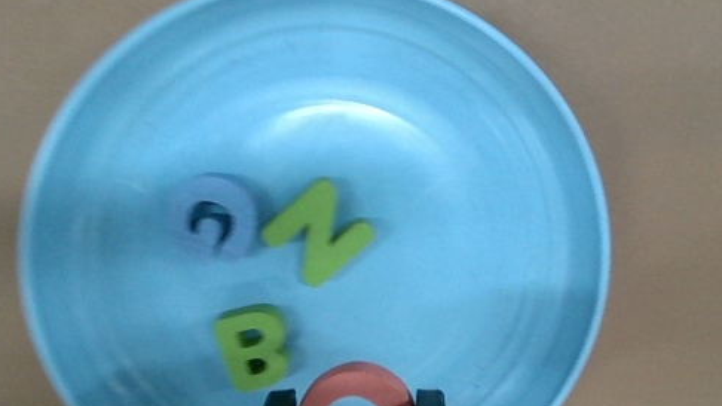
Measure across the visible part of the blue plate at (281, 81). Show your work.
Physical span ≈ 19.1 cm
Edges: (20, 246), (604, 198)
Span in the image = √((604 - 20)² + (246 - 198)²) = 586 px
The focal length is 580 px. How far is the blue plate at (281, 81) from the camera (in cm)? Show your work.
Depth = focal length · physical span / span in the image = 580 · 19.1 / 586 = 18.9 cm
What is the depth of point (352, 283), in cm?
21.6
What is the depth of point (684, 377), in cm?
24.3
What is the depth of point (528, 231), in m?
0.21
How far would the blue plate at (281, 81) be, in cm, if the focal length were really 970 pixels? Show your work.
Depth = focal length · physical span / span in the image = 970 · 19.1 / 586 = 31.6 cm
